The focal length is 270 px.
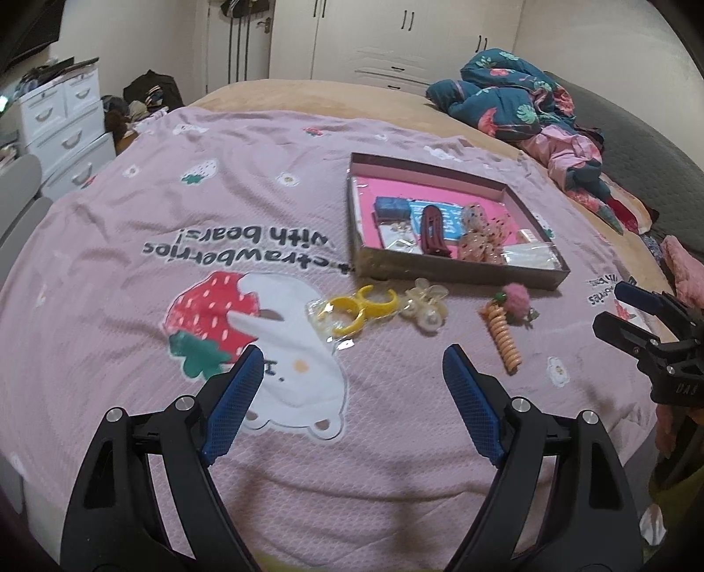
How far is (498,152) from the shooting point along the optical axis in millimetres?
778

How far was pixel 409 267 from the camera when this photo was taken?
0.26 m

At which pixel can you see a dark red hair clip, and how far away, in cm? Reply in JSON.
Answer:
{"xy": [434, 229], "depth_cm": 33.1}

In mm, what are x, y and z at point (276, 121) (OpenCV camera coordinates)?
(-174, -370, 537)

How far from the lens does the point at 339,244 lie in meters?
0.29

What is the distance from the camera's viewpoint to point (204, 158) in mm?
375

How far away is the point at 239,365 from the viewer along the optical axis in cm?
9.7

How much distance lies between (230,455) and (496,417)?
158 mm

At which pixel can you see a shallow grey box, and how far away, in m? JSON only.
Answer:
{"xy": [448, 268], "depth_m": 0.264}

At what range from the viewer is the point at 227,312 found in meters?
0.21

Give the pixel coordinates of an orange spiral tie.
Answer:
(505, 339)

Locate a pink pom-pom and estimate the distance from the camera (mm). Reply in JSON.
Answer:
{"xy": [517, 299], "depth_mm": 249}

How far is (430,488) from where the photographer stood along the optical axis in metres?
0.14

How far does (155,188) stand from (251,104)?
619mm

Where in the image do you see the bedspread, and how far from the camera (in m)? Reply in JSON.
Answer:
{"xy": [131, 263], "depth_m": 0.220}

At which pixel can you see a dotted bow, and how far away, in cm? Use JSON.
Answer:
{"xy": [479, 237], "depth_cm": 30.2}

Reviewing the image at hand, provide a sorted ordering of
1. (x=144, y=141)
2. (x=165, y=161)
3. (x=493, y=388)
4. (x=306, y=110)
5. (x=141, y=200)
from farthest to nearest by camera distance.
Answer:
1. (x=306, y=110)
2. (x=144, y=141)
3. (x=165, y=161)
4. (x=141, y=200)
5. (x=493, y=388)

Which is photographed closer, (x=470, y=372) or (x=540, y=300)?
(x=470, y=372)

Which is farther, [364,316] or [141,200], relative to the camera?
[141,200]

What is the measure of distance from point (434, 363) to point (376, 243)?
15.2 cm

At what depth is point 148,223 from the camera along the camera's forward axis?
0.26m

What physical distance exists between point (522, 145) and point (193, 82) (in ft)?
10.85

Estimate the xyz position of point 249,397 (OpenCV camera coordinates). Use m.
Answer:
(-0.041, 0.047, 0.096)
